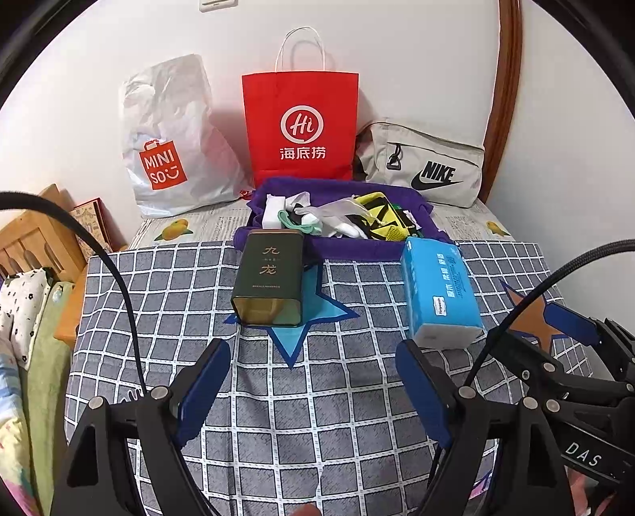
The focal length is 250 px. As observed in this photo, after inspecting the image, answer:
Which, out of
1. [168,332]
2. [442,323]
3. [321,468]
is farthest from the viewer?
[168,332]

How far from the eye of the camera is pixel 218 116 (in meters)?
0.51

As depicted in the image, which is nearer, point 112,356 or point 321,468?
point 321,468

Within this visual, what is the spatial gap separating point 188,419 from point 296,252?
0.26 meters

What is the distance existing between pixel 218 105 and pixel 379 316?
58.6 cm

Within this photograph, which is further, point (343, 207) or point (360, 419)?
point (343, 207)

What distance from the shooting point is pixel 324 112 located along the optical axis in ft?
1.43

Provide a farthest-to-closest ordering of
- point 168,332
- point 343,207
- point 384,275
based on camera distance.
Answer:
point 343,207, point 384,275, point 168,332

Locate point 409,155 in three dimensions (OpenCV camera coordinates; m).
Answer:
(0.208, -0.235, 0.497)

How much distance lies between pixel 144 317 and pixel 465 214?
70.1 cm

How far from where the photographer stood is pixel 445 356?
26.7 cm

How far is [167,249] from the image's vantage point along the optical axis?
1.198 feet

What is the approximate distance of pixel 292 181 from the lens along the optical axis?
1.692ft

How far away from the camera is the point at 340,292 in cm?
33.7

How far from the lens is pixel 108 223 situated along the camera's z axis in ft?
2.02

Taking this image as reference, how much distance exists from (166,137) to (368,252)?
1.317 ft

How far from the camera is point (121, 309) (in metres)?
0.29

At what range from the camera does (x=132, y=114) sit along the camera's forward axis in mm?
284

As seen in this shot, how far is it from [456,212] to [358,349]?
448mm

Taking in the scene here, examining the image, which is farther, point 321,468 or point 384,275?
point 384,275

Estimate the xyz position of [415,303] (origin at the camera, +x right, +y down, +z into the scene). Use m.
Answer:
(0.120, 0.053, 0.279)

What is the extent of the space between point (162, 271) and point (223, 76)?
470 mm

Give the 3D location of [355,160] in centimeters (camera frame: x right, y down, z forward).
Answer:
(9.6, -24.5, 58.0)
